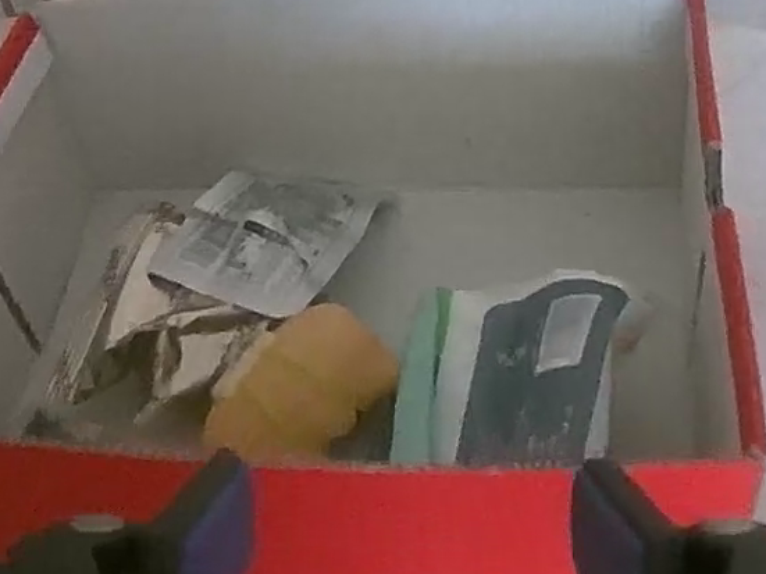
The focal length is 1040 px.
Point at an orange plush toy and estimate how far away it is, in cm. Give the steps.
Position in the image: (309, 382)
Opposite edges: (248, 349), (338, 439)
Apparent size = √((338 - 248)² + (439 - 349)²) = 127 px
True size ≈ 4.3 cm
Distance from the camera = focal length · true size / apparent size = 1040 · 4.3 / 127 = 35.2 cm
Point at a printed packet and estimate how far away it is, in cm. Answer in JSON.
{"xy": [274, 230], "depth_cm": 39.1}
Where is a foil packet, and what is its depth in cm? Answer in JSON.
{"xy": [149, 348], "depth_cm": 36.9}
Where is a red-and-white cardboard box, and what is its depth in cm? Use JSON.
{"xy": [441, 521], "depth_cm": 26.2}
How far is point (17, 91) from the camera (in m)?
0.39
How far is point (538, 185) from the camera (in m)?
0.45
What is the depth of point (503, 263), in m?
0.43
